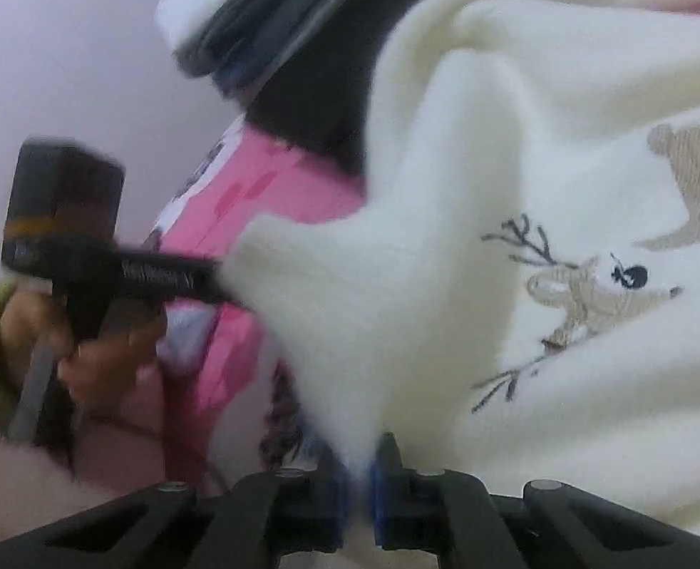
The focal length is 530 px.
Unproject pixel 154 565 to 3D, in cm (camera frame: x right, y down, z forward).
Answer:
(-2.9, 4.0, 6.6)

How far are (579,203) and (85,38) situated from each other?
1305 mm

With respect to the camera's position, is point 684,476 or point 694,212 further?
point 694,212

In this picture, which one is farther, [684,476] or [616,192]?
[616,192]

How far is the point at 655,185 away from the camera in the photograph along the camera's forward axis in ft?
0.61

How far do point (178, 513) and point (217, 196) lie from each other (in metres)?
0.56

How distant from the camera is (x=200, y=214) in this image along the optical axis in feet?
2.00

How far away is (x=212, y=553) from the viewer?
6.6 cm

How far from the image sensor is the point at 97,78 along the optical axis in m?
1.15

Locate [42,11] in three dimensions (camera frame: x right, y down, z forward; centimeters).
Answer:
(-75.1, -68.6, 103.2)

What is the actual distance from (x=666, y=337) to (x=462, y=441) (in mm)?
70

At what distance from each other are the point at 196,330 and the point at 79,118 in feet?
3.32

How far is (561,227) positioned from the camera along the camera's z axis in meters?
0.20

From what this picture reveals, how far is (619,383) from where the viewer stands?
14.0 centimetres

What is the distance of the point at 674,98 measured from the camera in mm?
204

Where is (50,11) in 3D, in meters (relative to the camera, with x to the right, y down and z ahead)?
(-0.730, -0.687, 1.041)

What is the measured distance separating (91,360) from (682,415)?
264 millimetres

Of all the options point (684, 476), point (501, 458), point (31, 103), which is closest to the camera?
point (684, 476)

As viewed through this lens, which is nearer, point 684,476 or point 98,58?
point 684,476

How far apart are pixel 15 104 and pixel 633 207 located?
1.35 m

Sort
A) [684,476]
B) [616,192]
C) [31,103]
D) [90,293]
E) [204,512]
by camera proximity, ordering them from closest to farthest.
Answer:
[204,512] < [684,476] < [616,192] < [90,293] < [31,103]

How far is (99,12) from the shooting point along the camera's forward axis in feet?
3.60

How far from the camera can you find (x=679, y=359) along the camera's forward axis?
133mm
